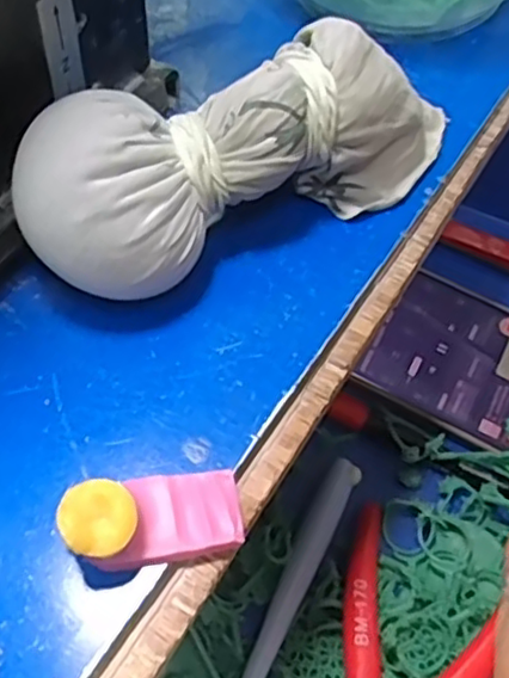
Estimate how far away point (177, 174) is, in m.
0.205
